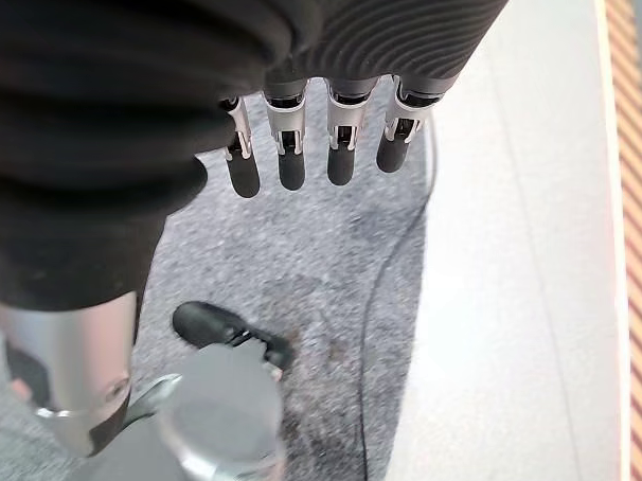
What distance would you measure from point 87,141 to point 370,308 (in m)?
0.568

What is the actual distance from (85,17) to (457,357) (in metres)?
0.660

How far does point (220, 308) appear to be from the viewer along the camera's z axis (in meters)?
0.532

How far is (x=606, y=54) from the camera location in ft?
2.748

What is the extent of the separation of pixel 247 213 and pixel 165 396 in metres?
0.411

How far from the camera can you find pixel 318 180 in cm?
61.7

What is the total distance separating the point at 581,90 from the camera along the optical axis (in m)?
0.794

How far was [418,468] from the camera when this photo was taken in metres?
0.541

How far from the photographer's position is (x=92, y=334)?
6.0 cm

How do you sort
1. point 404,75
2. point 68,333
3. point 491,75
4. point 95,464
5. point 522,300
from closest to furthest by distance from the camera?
point 68,333
point 404,75
point 95,464
point 522,300
point 491,75

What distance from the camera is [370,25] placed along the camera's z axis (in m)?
0.086

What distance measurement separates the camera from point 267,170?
1.978 feet

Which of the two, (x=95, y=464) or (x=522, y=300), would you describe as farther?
(x=522, y=300)

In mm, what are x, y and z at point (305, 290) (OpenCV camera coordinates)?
(-26, 87, 568)

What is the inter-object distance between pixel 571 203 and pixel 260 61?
0.840m

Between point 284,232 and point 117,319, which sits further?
point 284,232

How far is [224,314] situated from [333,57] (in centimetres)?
48.1

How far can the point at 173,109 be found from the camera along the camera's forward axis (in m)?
0.056

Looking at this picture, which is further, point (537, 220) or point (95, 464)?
point (537, 220)

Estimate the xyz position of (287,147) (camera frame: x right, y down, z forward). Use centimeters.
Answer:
(-1.8, -4.9, 17.9)

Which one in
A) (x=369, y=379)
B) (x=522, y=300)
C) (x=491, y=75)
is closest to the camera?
(x=369, y=379)

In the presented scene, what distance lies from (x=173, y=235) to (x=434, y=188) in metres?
0.489

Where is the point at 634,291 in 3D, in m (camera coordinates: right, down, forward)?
(0.638, 0.106, 0.693)
